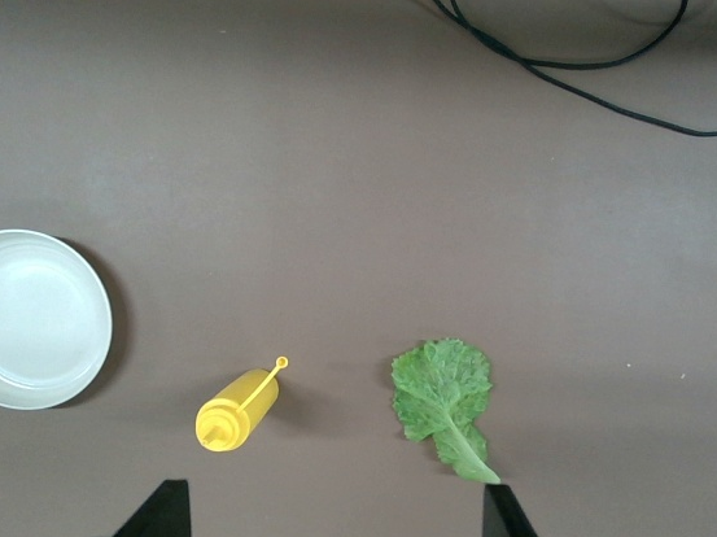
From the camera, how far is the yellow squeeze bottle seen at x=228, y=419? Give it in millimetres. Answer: 426 millimetres
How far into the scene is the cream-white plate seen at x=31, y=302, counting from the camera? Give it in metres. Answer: 0.561 metres
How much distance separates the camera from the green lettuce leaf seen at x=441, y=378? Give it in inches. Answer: 21.9 inches
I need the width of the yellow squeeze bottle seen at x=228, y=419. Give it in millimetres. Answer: 43 millimetres
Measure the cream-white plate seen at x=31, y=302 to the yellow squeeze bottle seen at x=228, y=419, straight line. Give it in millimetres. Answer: 312 millimetres
